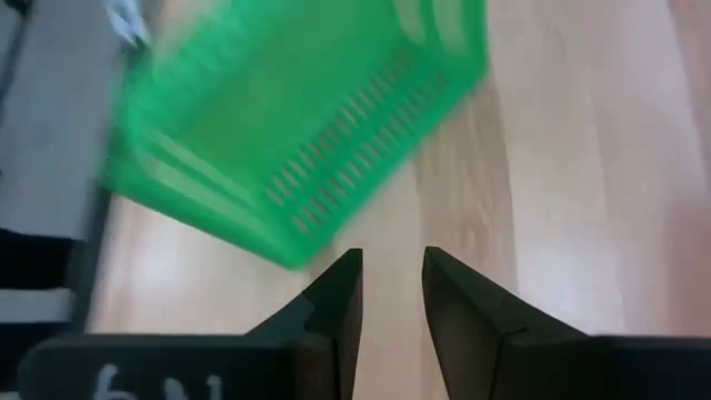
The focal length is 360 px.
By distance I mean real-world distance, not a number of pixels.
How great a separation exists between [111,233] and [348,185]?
146 millimetres

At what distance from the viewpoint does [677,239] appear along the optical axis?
6.21 inches

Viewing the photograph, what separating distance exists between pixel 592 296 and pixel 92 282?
26.1cm

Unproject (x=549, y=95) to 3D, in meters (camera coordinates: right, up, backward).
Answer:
(0.101, 0.056, -0.187)

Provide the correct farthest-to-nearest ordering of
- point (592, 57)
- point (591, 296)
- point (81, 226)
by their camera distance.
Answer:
point (81, 226), point (592, 57), point (591, 296)

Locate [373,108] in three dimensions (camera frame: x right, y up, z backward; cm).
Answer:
(0.9, 5.2, -20.0)

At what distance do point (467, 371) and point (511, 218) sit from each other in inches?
4.56

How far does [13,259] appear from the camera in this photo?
0.717ft

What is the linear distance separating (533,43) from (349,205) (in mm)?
136

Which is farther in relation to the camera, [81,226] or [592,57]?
[81,226]

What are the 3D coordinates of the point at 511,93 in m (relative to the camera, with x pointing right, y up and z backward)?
(0.083, 0.058, -0.191)

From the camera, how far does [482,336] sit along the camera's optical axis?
2.57 inches

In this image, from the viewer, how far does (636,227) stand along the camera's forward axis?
6.38 inches

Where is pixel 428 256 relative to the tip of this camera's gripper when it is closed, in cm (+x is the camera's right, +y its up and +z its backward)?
(0.9, 0.3, 0.9)

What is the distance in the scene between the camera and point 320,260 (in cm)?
18.3

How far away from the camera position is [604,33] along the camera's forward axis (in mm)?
191

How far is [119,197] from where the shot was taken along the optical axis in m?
0.216

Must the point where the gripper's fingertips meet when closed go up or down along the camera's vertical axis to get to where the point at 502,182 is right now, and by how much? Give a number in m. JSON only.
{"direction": "up", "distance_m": 0.028}

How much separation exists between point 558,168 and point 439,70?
8.2 cm

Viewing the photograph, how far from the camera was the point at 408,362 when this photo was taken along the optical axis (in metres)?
0.163

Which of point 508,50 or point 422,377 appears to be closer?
point 422,377

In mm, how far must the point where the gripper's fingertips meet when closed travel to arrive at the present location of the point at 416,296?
69

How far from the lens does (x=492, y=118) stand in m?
0.189

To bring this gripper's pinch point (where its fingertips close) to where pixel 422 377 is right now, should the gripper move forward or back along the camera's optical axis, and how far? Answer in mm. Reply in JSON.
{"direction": "forward", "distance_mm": 51}

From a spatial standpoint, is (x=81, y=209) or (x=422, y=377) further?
(x=81, y=209)

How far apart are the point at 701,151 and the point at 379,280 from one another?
0.163 meters

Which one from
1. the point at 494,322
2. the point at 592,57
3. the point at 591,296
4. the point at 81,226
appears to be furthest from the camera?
the point at 81,226
